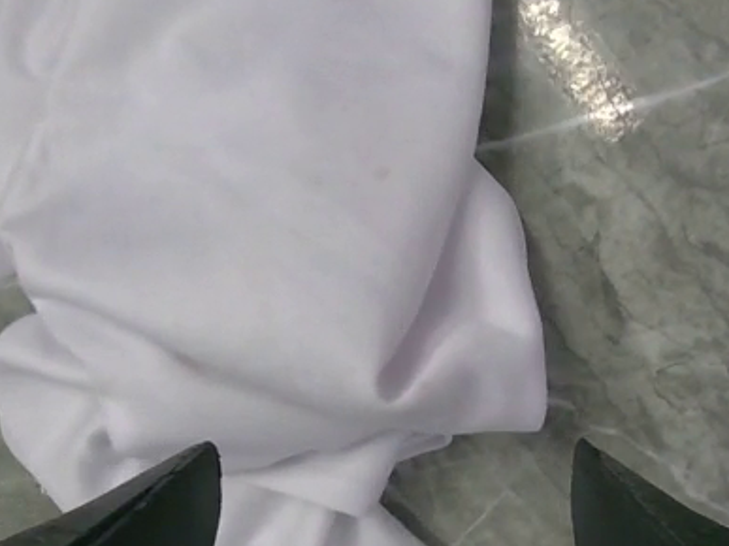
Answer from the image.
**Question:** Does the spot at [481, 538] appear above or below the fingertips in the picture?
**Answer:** Below

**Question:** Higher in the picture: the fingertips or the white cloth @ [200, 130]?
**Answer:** The white cloth @ [200, 130]

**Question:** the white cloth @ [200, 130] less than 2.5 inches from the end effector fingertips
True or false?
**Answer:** False

